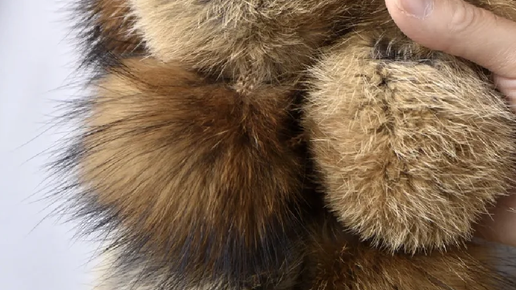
### Give me the range from the camera to the raccoon fur pom pom at (408, 144). (in mm) Roughly is fine. Number only.
225

### Can you tell how far pixel (244, 6) is from the camera (mm)? Roughly is fine. Number only.
229

### Range to pixel (249, 178) (mm)? Roughly is fine. Number only.
228

### what is distance of pixel (266, 173) to the camera
(in mm) Roughly is fine. Number only.
231

### Distance of pixel (187, 139) from the lens (mm)? Roughly is fine. Number only.
228

